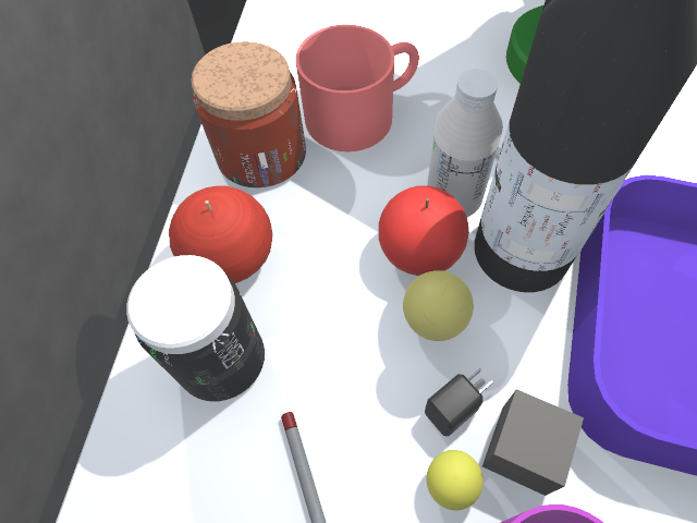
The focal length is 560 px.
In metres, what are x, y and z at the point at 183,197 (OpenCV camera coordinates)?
(-0.157, -0.061, 0.547)

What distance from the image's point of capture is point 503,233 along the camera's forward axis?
430mm

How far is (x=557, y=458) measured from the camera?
368 mm

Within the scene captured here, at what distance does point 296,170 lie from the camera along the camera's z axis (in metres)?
0.549

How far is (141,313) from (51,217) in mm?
463

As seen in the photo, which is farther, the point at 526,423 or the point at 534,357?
the point at 534,357

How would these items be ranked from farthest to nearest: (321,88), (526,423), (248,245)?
(321,88) → (248,245) → (526,423)

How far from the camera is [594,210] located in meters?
0.378

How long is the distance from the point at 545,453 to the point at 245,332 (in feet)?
0.722

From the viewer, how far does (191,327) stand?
352 millimetres

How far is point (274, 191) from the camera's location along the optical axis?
0.547 metres

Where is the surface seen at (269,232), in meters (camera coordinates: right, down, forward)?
(-0.065, -0.024, 0.470)

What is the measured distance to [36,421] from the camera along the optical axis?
0.755m

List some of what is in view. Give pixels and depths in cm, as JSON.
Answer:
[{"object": "bottle", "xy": [466, 140], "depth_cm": 43.4}, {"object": "mug", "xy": [350, 70], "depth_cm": 58.8}, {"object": "ball", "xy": [454, 479], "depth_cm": 37.3}, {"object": "jar", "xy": [196, 327], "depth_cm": 35.2}]

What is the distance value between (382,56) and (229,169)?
186mm

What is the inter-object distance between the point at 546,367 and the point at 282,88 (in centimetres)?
31.6

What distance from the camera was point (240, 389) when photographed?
17.19 inches

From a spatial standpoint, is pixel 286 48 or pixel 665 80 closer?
pixel 665 80
